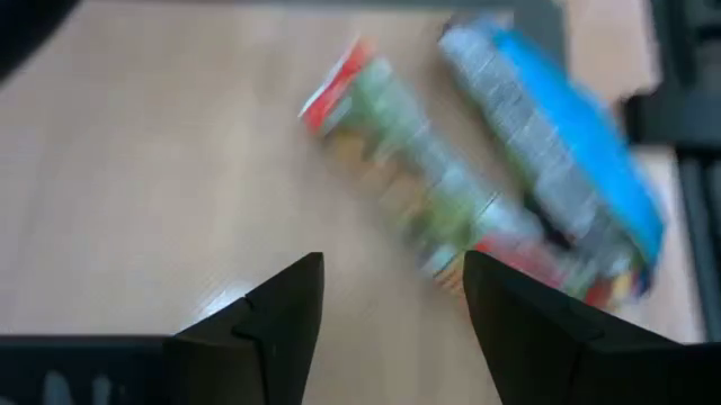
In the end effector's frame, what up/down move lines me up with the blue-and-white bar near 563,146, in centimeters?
3.0cm up
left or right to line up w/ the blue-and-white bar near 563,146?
Right
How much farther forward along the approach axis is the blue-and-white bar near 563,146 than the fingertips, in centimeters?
3.8cm
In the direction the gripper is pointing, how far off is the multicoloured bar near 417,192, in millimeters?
32mm
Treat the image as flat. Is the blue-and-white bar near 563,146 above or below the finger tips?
Above
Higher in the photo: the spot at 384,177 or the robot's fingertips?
The spot at 384,177
